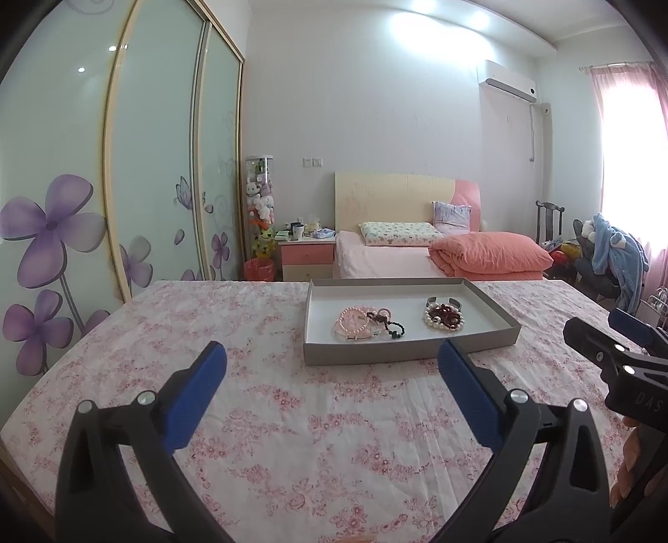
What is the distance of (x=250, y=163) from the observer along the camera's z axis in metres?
2.035

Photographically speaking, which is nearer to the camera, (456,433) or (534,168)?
(456,433)

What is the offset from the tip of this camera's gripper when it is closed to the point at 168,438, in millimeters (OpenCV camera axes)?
(-49, 15, -78)

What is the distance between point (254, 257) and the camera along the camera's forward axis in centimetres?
224.8

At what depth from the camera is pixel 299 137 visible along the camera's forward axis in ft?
6.869

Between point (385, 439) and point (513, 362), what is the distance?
226 mm

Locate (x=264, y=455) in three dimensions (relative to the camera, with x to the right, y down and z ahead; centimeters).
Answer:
(-6.2, 16.5, 18.2)

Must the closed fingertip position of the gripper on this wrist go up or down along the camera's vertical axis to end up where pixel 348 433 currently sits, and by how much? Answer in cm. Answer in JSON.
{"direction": "down", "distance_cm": 11.9}

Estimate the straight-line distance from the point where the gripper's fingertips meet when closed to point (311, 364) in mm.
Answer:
194

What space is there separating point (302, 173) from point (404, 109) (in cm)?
117.0

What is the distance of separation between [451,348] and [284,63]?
2.707 meters

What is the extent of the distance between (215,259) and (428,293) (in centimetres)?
162.0

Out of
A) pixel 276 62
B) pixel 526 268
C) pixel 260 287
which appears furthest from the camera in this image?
pixel 276 62

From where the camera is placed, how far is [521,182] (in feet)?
7.446

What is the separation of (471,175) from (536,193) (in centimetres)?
108.5

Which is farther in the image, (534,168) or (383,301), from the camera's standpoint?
(534,168)

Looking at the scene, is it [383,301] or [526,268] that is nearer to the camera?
[383,301]

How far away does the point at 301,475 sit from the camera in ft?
0.543

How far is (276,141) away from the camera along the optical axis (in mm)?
2093

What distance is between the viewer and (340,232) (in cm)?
225.1

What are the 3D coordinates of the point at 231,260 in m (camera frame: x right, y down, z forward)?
(-0.863, -0.100, 2.062)

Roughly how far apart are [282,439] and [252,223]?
2132 millimetres

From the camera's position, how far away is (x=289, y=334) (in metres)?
0.373

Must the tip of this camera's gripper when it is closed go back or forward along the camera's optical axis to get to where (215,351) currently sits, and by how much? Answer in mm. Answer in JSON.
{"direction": "back", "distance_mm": 34}

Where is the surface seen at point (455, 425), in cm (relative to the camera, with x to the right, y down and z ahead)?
(12.6, 15.7, 20.7)

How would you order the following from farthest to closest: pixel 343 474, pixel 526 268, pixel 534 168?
pixel 534 168 → pixel 526 268 → pixel 343 474

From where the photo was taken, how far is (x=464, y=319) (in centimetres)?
40.2
